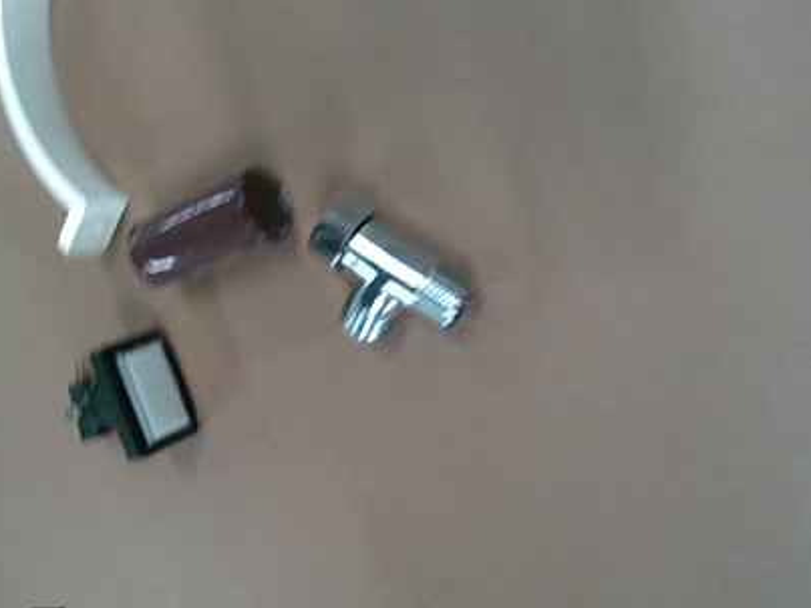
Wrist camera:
For the black white-faced button to get to the chrome fitting, it must be dragged across the image to the right.
In the image, the chrome fitting is, relative to the brown block @ (206,230), on the right.
Along the image's vertical axis, the chrome fitting is displaced from the black white-faced button in this direction: up.
In image terms, the vertical direction the brown block @ (206,230) must move to reach the black white-faced button is down.
